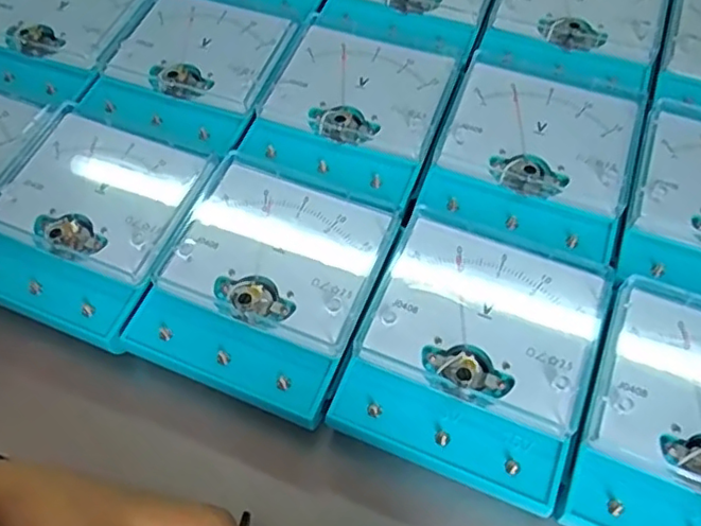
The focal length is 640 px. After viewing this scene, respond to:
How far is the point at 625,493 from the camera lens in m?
0.261

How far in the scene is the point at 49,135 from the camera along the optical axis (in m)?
0.344

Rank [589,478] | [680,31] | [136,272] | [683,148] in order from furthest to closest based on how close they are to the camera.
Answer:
1. [680,31]
2. [683,148]
3. [136,272]
4. [589,478]

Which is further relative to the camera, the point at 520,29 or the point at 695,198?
the point at 520,29

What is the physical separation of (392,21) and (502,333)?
21.4 centimetres

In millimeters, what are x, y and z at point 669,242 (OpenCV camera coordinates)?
(154, -10, 318)

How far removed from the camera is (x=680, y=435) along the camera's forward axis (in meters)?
0.269

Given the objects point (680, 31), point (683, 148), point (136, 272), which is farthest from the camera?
point (680, 31)

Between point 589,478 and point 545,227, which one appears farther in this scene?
point 545,227

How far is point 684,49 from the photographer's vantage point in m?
0.376

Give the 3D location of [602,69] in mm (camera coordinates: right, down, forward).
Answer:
(145, -112, 376)

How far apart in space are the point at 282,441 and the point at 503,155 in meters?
0.186

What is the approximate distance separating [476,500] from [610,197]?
0.163 meters

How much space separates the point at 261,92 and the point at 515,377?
0.208 metres

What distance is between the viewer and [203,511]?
244mm

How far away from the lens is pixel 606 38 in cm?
38.6

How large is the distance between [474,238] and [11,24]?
1.033 ft

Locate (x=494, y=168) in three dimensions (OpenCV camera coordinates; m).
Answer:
(0.075, -0.050, 0.340)

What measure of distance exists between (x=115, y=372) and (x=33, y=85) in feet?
0.604

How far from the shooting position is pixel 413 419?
0.908 ft

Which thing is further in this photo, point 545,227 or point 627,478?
point 545,227

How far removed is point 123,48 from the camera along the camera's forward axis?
1.249 ft

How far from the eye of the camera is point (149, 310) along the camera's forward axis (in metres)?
0.300
